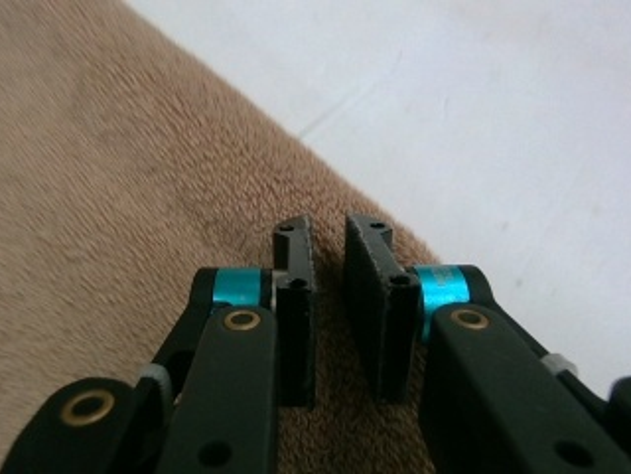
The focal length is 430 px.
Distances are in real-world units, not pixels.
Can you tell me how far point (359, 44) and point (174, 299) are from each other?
130 mm

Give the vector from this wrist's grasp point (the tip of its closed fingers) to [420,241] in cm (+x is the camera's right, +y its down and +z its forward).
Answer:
(3.3, -0.5, 2.5)

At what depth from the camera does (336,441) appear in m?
0.089

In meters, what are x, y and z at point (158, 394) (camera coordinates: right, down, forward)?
(-0.022, 0.022, 0.059)

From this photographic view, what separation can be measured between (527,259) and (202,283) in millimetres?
103

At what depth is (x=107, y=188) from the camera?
12.6 cm

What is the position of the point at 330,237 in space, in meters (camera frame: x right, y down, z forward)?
(0.004, 0.000, 0.116)

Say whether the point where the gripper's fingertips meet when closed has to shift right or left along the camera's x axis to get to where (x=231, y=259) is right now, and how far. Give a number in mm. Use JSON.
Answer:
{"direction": "left", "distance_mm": 22}

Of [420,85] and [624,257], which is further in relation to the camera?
[420,85]

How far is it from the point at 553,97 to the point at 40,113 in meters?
0.189

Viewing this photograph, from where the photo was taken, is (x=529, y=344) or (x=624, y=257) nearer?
(x=529, y=344)

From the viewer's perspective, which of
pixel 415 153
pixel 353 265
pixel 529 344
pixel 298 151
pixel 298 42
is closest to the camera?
pixel 529 344

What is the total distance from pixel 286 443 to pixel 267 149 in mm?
82

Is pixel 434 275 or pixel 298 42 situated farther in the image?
pixel 298 42

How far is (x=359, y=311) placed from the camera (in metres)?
0.093

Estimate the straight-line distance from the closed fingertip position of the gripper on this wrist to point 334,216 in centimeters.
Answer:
1.5

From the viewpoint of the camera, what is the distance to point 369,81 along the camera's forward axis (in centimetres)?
16.8

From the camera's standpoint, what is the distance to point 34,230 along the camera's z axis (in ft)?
0.386

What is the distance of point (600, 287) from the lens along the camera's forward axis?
0.439ft

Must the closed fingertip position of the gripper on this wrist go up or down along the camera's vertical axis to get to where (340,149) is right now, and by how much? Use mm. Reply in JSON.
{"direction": "up", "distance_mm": 38}

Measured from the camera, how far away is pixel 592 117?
162 millimetres

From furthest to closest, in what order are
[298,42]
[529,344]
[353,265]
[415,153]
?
1. [298,42]
2. [415,153]
3. [353,265]
4. [529,344]

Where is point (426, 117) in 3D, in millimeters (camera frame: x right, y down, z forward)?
(40, -44, 161)

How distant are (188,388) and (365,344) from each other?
0.046 metres

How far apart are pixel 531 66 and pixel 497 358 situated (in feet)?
0.497

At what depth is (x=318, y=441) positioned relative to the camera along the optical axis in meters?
0.089

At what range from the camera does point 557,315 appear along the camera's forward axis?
13.0cm
